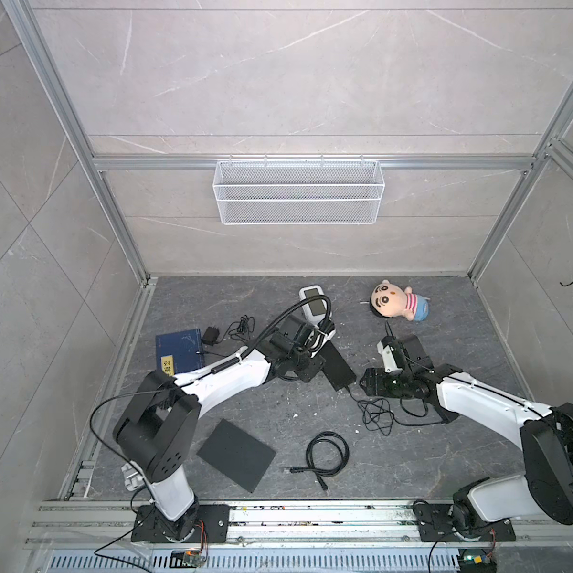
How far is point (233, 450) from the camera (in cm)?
83.9
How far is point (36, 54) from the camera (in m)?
0.739
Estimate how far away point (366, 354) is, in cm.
103.0
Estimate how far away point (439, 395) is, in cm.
63.7
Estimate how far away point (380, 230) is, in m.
1.130
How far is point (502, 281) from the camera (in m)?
1.139
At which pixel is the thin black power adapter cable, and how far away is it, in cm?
(377, 416), 90.0 cm
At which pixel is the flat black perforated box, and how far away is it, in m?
(234, 452), 0.833 m
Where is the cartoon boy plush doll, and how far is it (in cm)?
(389, 299), 105.4 cm
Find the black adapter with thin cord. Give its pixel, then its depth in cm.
(241, 331), 107.3 cm
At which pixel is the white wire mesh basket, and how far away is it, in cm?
(341, 196), 90.4 cm
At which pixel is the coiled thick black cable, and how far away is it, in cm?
(329, 435), 87.3 cm
